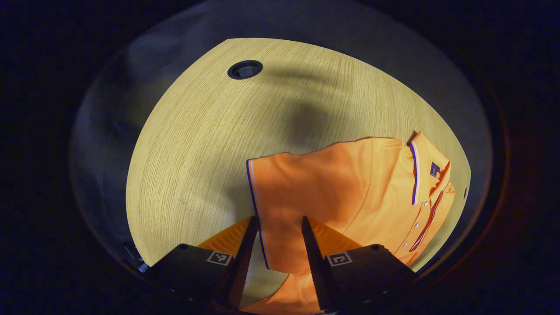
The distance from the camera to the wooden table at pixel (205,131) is 163 millimeters.
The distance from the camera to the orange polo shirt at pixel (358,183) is 143 millimeters.
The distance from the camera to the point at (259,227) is 141 millimeters.
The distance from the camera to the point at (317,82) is 168 millimeters.
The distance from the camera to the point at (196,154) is 159 millimeters.
